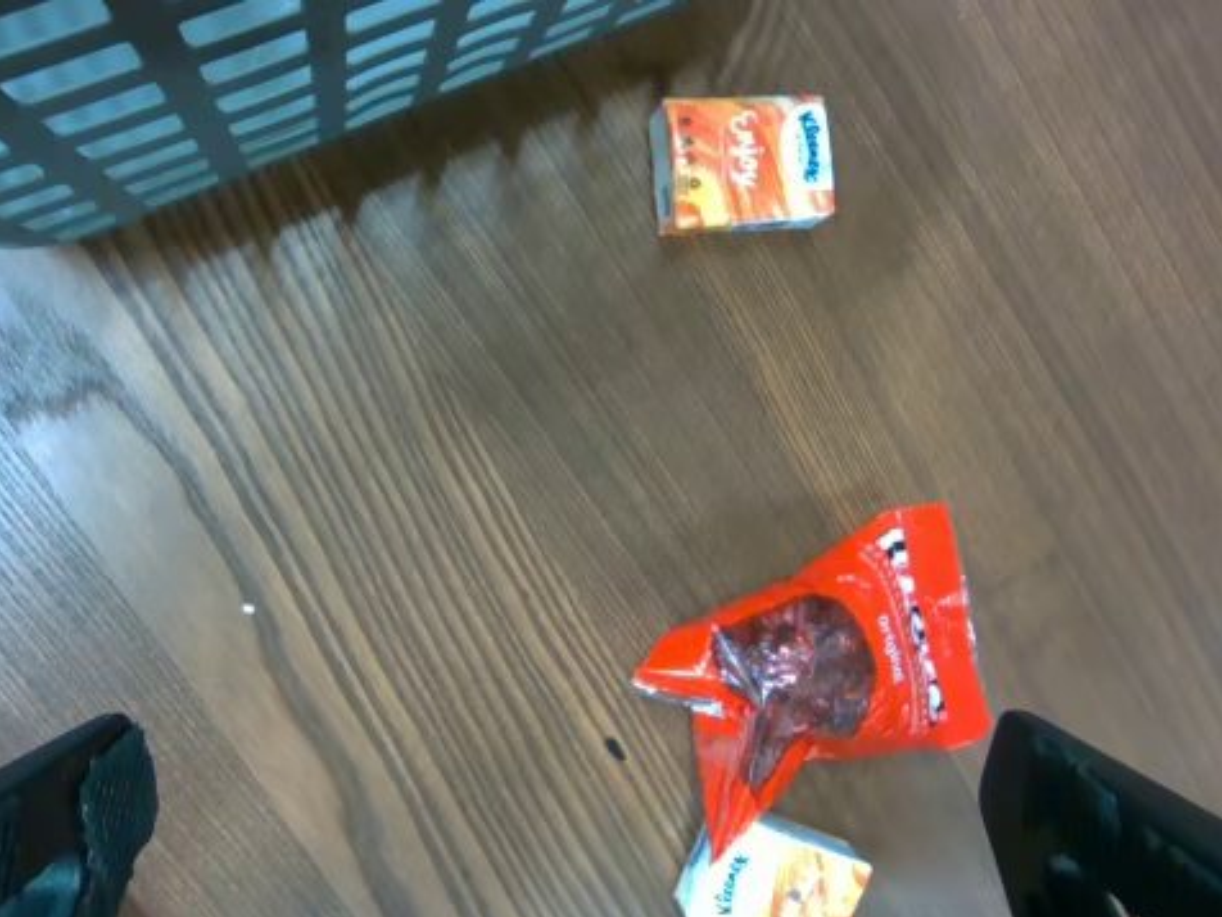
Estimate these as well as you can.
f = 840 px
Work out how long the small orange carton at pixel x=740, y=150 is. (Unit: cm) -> 7.6 cm
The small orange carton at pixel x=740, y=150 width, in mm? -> 54 mm
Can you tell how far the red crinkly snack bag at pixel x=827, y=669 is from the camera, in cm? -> 34.2 cm
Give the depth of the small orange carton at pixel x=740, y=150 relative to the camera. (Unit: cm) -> 34.7 cm
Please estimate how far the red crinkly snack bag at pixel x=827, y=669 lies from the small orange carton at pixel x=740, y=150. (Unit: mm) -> 218 mm
